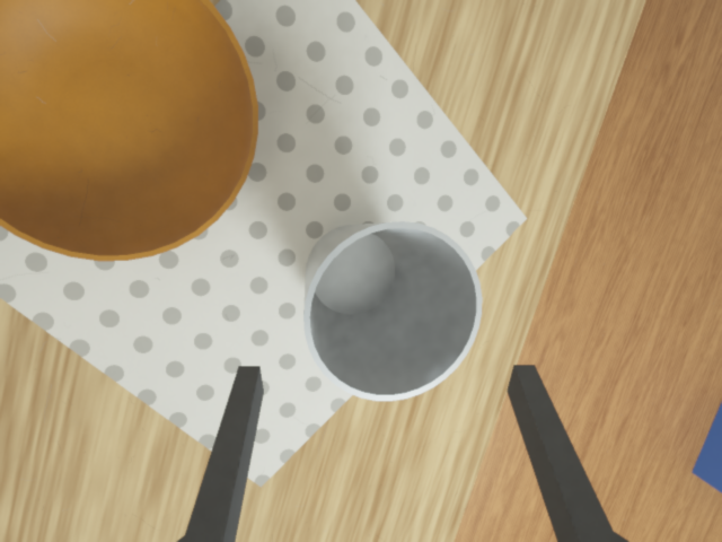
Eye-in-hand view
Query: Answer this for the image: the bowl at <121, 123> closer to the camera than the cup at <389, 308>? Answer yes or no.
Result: yes
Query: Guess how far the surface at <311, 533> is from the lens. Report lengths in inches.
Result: 14.6 in
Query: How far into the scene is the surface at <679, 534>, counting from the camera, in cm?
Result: 164.8 cm
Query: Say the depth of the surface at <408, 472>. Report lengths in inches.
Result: 14.9 in
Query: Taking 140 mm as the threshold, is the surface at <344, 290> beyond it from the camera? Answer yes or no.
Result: yes
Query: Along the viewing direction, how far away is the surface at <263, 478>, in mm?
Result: 349 mm
